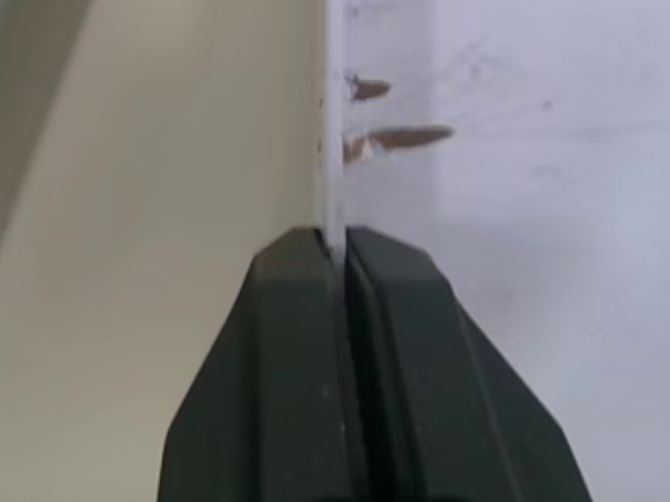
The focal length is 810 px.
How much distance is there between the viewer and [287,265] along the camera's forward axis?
81 millimetres

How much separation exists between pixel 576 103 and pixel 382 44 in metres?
0.031

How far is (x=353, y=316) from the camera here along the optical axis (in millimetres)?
77

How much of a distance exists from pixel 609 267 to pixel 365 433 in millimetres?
67

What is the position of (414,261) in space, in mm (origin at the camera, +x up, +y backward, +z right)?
(-1, -82, 8)

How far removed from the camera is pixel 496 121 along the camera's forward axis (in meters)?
0.121

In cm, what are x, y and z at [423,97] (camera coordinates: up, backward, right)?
(2.3, -12.0, 1.3)

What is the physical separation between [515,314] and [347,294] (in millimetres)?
49

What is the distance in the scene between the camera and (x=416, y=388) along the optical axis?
0.068 m

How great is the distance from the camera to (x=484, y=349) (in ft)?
0.242

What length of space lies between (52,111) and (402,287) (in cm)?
7.2

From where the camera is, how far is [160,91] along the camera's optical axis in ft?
0.406

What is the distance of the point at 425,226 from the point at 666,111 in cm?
4.2

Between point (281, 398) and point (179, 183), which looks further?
point (179, 183)

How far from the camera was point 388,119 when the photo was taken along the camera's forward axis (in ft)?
0.390

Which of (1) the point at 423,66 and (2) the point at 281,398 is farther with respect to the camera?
(1) the point at 423,66

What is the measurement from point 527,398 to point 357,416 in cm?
1.5

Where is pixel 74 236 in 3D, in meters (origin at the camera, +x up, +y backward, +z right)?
(0.002, -0.121, -0.040)

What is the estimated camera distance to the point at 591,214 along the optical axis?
124mm

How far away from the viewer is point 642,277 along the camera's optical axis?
0.124 meters
